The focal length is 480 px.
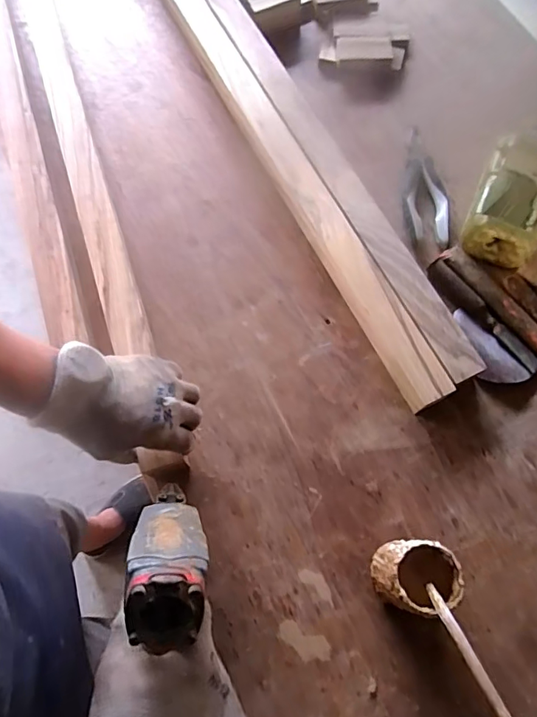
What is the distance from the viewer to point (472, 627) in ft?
1.594

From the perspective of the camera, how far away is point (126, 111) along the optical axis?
73.5 cm

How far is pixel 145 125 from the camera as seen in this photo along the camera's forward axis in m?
0.725

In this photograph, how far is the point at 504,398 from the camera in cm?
57.0

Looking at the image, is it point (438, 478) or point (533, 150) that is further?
point (533, 150)

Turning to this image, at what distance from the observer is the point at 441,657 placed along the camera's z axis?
0.471 m

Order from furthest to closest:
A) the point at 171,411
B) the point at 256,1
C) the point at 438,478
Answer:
the point at 256,1 → the point at 438,478 → the point at 171,411

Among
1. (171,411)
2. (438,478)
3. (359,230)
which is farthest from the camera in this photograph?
(359,230)

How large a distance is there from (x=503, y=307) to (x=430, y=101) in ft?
1.188

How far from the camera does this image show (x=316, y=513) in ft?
1.738

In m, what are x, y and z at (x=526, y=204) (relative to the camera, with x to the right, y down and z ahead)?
(0.357, -0.212, 0.663)

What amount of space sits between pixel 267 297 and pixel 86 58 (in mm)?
514

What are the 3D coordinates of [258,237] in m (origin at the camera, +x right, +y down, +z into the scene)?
(-0.013, -0.164, 0.657)

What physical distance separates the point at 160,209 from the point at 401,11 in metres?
0.518

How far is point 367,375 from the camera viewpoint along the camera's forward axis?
0.587m

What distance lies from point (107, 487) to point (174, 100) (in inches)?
37.18

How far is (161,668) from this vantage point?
33.2 cm

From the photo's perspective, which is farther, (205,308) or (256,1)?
(256,1)

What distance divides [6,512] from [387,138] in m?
0.726

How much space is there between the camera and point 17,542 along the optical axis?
559 mm

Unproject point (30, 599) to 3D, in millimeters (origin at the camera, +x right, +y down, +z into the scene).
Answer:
(-260, 263, 514)

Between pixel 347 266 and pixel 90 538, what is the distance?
94.2 cm

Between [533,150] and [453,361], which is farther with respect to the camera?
[533,150]
